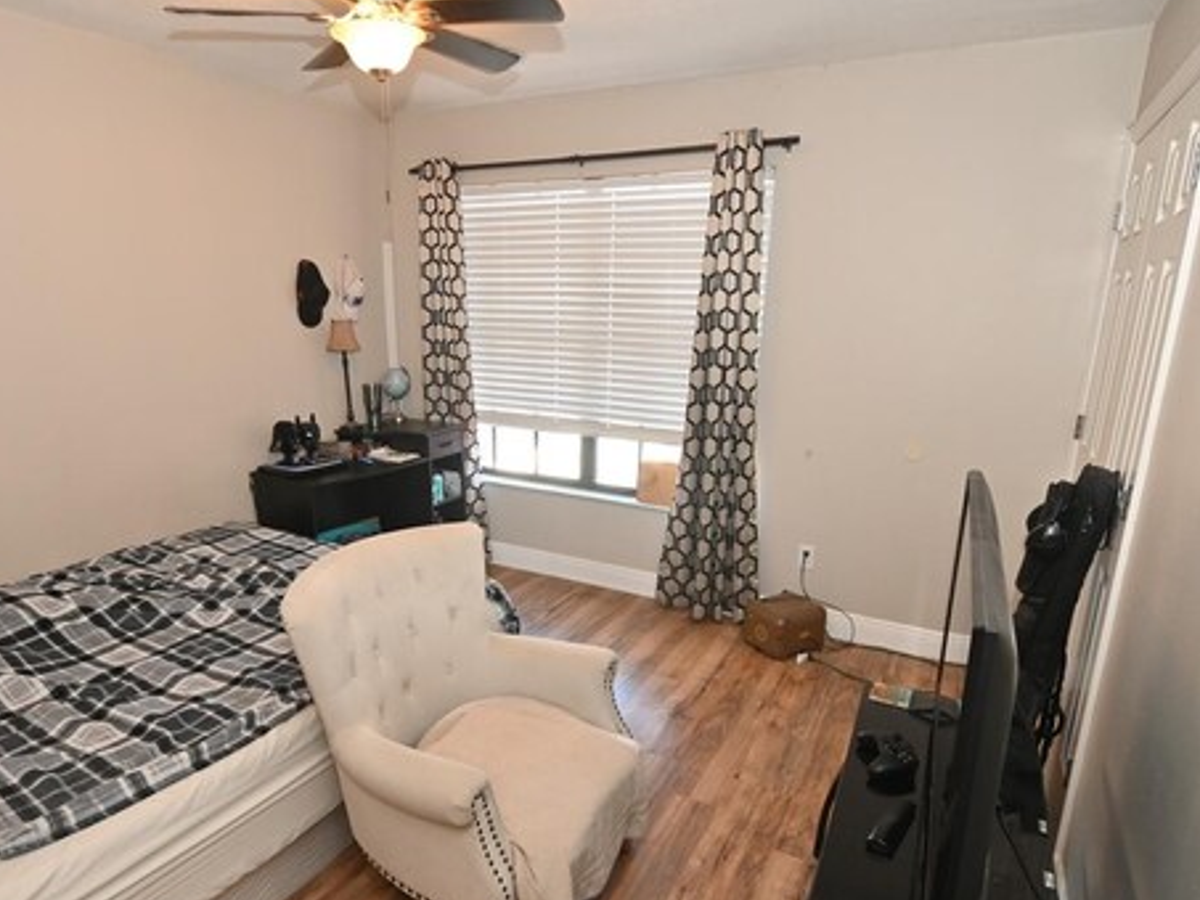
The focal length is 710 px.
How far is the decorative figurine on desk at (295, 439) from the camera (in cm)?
357.2
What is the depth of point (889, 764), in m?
1.63
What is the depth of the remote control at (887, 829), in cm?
143.4
